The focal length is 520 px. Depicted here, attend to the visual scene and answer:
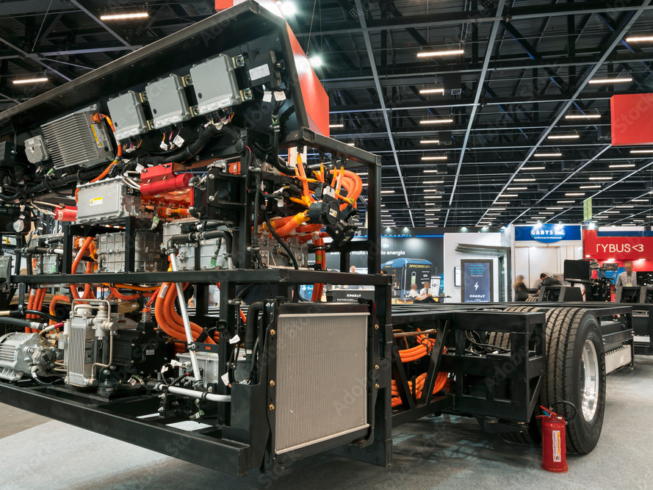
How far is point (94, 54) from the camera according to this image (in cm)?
1140

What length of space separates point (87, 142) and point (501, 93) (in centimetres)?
1482

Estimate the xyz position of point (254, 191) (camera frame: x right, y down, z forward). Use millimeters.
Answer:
(-320, -239, 2327)

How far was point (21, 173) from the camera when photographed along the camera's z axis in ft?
12.7

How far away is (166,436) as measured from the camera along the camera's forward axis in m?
2.07

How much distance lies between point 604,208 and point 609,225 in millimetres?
5458

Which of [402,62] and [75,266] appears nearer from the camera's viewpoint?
[75,266]

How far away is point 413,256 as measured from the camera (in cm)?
2281

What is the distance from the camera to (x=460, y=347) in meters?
3.35

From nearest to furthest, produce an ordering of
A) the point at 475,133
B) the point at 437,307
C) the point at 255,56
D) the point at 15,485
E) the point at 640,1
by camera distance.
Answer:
the point at 255,56, the point at 15,485, the point at 437,307, the point at 640,1, the point at 475,133

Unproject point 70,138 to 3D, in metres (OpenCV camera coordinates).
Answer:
(-1.65, -0.69, 3.35)

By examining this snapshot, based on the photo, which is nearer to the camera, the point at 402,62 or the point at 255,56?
the point at 255,56

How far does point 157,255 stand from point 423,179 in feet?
69.0

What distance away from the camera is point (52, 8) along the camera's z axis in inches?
371

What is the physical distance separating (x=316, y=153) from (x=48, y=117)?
1525cm

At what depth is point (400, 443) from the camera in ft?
12.7

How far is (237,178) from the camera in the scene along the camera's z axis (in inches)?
89.1

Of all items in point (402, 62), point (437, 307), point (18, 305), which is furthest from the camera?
point (402, 62)

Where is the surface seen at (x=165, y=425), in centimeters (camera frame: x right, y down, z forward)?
(-68, 76, 220)

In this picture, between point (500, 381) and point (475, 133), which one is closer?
point (500, 381)

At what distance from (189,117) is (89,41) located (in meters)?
10.0

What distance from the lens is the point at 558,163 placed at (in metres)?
21.8

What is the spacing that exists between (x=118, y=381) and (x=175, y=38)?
1821 mm
